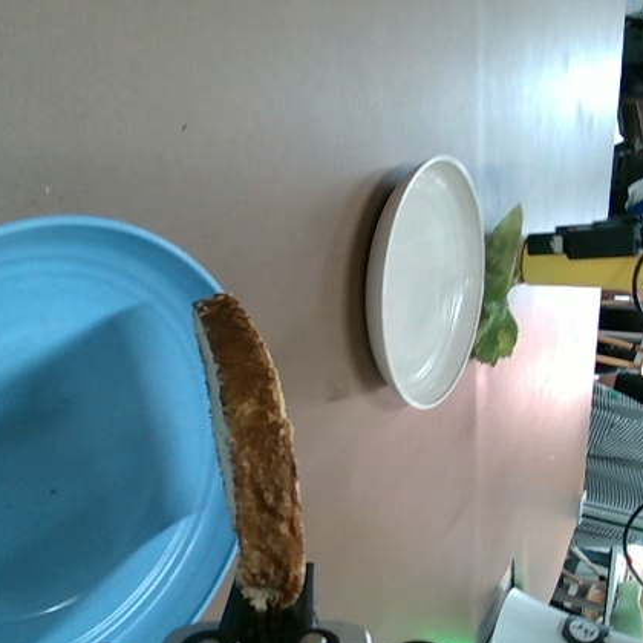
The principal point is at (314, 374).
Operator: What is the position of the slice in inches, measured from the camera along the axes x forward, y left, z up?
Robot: (5.2, 0.5, -0.8)
